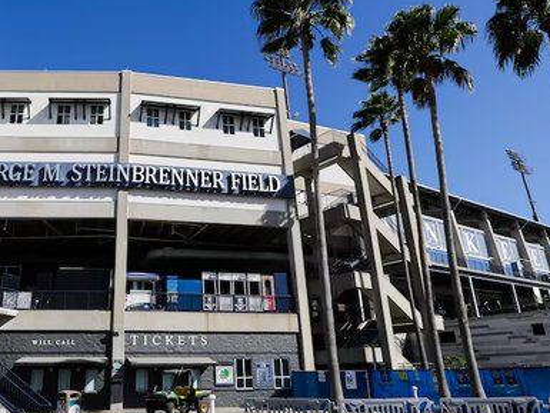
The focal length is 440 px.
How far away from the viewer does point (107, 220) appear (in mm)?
24478

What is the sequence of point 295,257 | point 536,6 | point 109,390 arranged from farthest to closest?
1. point 295,257
2. point 109,390
3. point 536,6

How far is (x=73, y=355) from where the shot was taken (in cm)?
2069

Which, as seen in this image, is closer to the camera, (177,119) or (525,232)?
(177,119)

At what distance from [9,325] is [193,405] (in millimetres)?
10186

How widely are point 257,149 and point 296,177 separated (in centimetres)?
452

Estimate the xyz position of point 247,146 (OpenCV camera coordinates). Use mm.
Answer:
(-1759, -3718, 27377)

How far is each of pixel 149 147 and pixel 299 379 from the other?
49.3 feet

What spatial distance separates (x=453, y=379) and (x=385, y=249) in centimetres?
1131

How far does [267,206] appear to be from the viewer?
85.1 ft

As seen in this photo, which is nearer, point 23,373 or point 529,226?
point 23,373

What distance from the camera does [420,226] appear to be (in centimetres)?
1845

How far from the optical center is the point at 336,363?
588 inches

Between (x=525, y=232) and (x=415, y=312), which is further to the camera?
(x=525, y=232)

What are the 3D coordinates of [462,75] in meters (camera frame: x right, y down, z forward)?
(7.64, -5.38, 18.93)

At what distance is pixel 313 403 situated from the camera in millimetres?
11150

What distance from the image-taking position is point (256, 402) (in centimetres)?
1183

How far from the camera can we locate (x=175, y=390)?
1984 centimetres

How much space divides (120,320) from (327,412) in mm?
13763

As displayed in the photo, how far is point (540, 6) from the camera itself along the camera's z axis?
661 inches

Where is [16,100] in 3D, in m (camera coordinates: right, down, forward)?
(-15.02, -6.13, 24.45)

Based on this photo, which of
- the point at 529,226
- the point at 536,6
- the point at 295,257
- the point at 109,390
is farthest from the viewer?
the point at 529,226

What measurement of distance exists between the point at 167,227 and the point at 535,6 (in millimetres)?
21447
